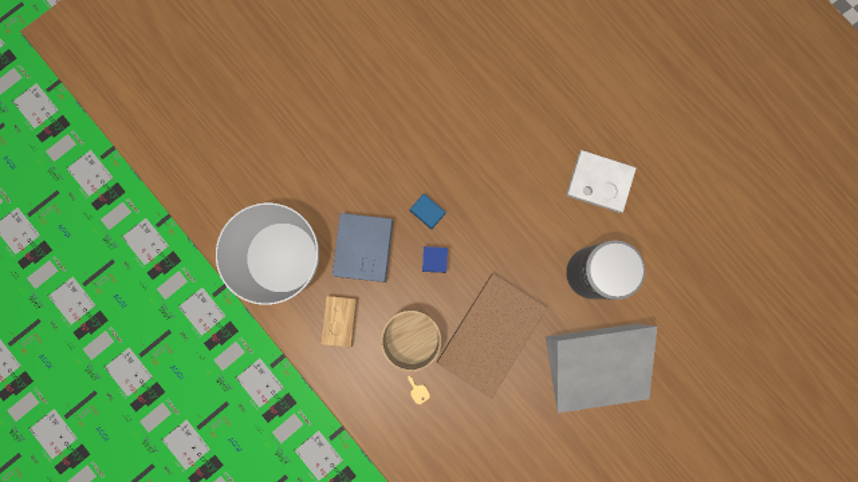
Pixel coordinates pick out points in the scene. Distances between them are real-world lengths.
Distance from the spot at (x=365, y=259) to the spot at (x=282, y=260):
124 mm
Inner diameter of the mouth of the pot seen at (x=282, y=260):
127 mm
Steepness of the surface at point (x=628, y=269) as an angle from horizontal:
0°
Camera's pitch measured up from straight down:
5°
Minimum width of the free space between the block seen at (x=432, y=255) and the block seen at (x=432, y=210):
27 mm
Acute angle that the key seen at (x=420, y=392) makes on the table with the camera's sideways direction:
57°
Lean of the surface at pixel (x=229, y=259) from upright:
10°
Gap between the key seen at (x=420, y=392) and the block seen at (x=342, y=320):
89 mm
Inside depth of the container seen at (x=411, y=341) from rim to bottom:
62 mm
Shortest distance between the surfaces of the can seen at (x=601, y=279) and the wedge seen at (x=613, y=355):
43 mm
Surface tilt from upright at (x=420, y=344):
90°
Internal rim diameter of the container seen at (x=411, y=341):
73 mm
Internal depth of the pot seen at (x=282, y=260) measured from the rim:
81 mm
